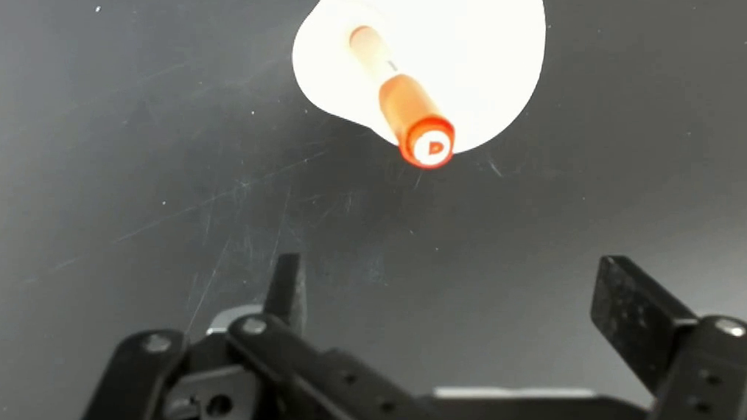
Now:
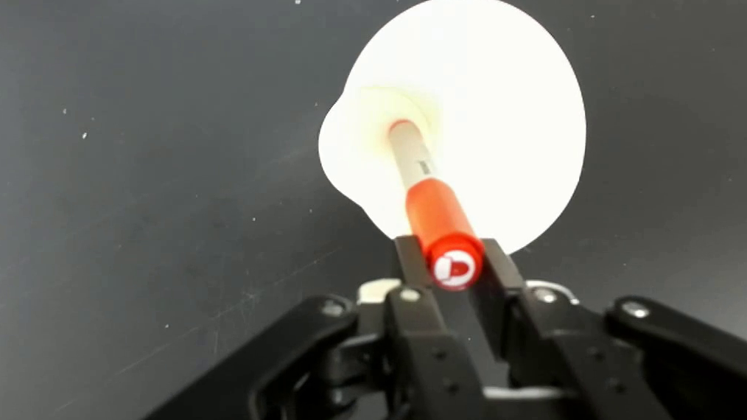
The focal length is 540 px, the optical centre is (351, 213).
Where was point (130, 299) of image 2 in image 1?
[131, 174]
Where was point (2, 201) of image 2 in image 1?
[14, 64]
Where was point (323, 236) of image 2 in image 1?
[314, 137]
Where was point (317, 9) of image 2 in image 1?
out of view
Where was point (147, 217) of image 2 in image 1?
[152, 98]
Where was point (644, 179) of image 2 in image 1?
[612, 120]
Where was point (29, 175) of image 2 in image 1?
[41, 41]
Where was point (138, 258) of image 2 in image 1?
[141, 136]
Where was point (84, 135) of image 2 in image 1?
[96, 9]
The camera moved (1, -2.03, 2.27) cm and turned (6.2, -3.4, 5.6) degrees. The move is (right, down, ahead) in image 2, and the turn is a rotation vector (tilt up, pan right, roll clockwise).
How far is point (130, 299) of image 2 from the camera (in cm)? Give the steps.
Match in image 1: (131, 174)
Lens distortion: small
Corrected for the turn = (131, 174) rotated by (-6.2, 3.4, -5.6) degrees = (168, 252)
Shift in y = 252 − 299 = -47 px
Pixels from centre = 252 − 213 = 39 px
Depth = (focal length × move down − pixels from centre × move ahead) / shift = (540 × (-2.03) − 39 × 2.27) / (-47) = (-1096.2 − 88.53) / (-47) = -1184.73 / (-47) = 25.2 cm
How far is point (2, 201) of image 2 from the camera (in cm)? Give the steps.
Match in image 1: (14, 64)
Lens distortion: small
Corrected for the turn = (14, 64) rotated by (-6.2, 3.4, -5.6) degrees = (54, 159)
Shift in x = 54 − 2 = 52 px
Pixels from centre = 54 − 351 = -297 px
Depth = (focal length × move right − pixels from centre × move ahead) / shift = (540 × 1 − (-297) × 2.27) / 52 = (540 − (-674.19)) / 52 = 1214.19 / 52 = 23.3 cm
